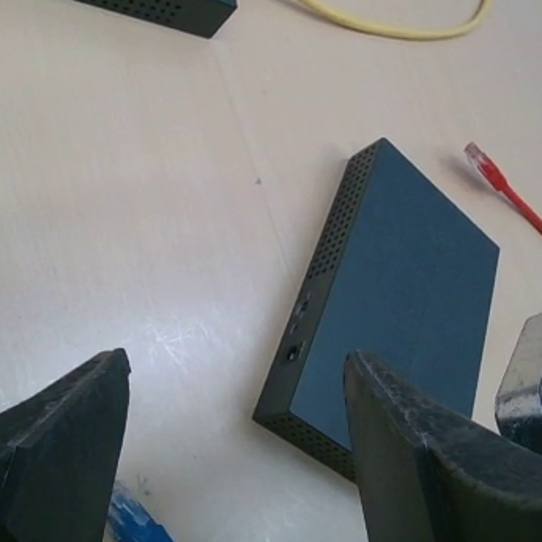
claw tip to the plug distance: 86 millimetres
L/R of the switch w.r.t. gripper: Right
